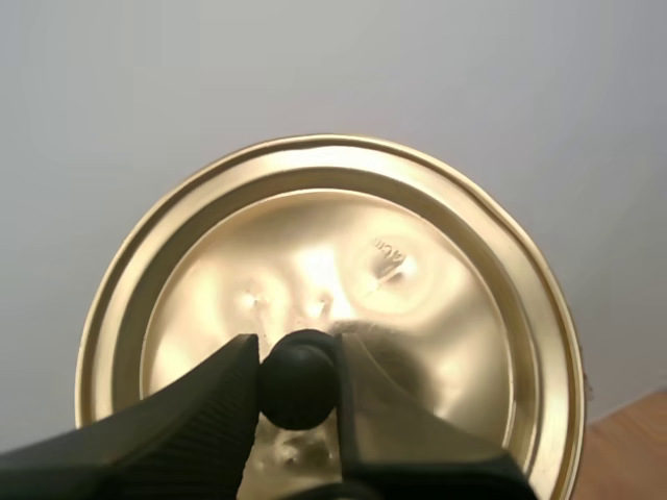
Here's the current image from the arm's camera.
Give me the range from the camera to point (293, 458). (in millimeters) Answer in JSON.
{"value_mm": 135}
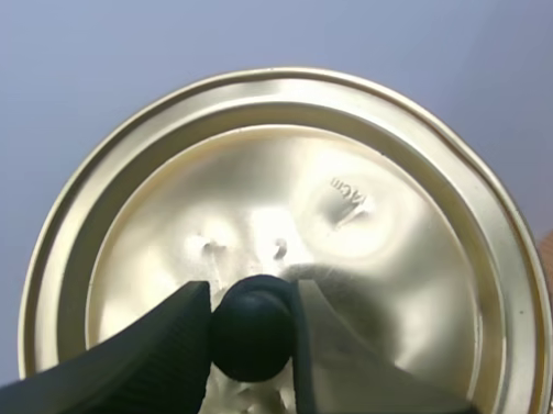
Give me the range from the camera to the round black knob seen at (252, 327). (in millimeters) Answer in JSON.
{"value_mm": 120}
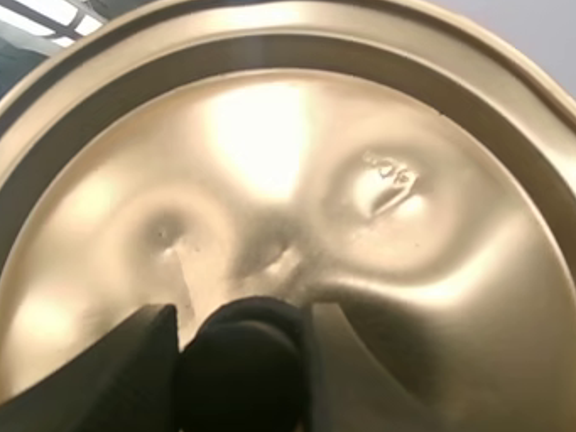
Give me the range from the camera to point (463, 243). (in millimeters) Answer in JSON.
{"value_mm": 141}
